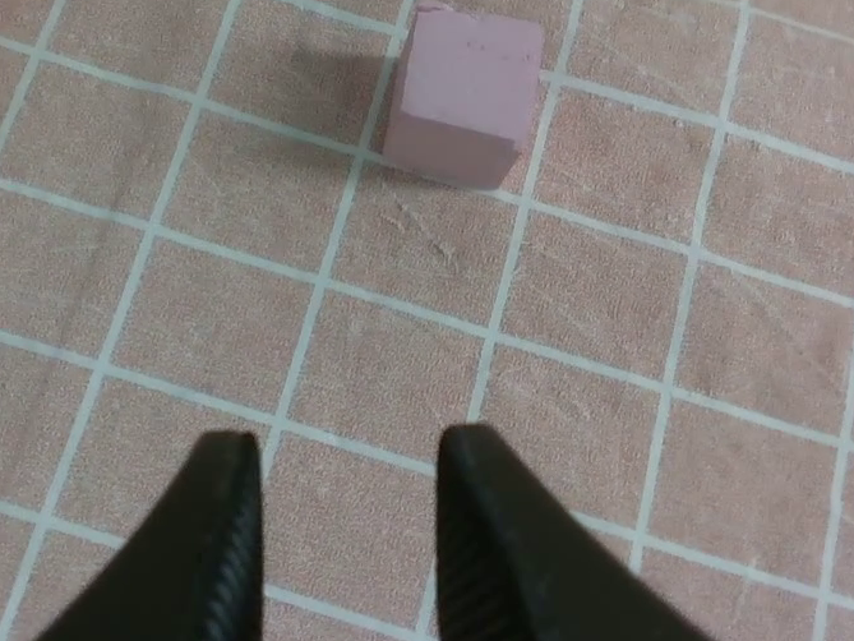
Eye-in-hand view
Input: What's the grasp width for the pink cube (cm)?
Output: 3.6
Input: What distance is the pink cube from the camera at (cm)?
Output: 29.8
